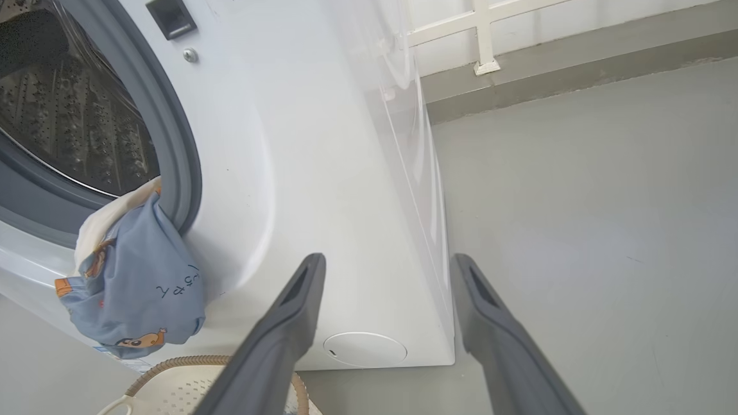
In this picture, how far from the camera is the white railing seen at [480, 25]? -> Approximately 31.8 in.
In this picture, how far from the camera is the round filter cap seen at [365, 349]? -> Approximately 14.8 in.
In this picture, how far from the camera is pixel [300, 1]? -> Approximately 5.9 in.
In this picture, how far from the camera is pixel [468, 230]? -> Approximately 22.7 in.
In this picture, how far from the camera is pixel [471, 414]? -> Approximately 14.2 in.
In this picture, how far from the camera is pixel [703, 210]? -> Approximately 17.3 in.
